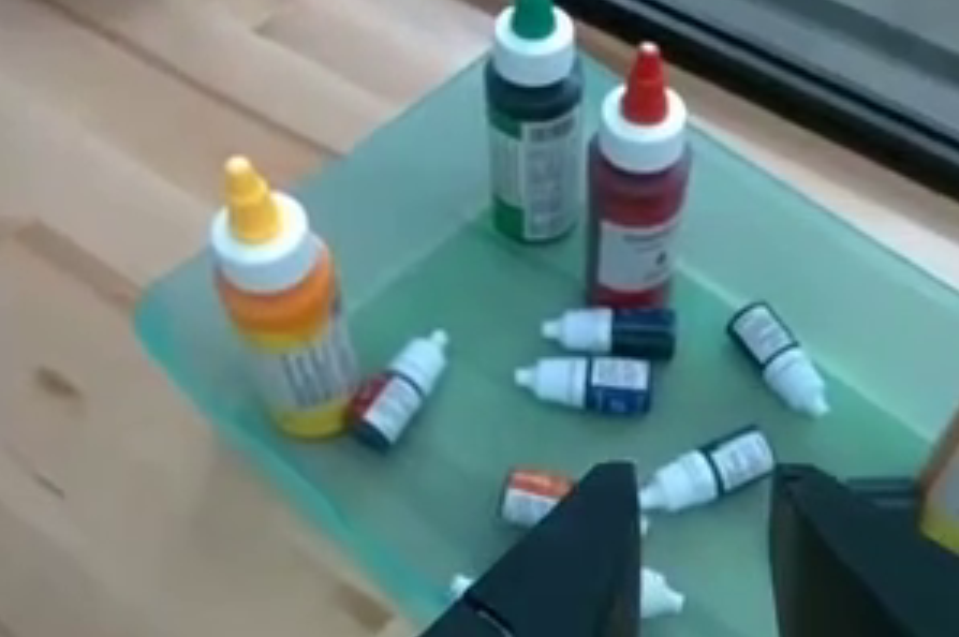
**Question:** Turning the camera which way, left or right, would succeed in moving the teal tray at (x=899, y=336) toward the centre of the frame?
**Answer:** right

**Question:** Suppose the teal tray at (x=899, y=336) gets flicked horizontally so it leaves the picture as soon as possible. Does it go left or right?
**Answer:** right

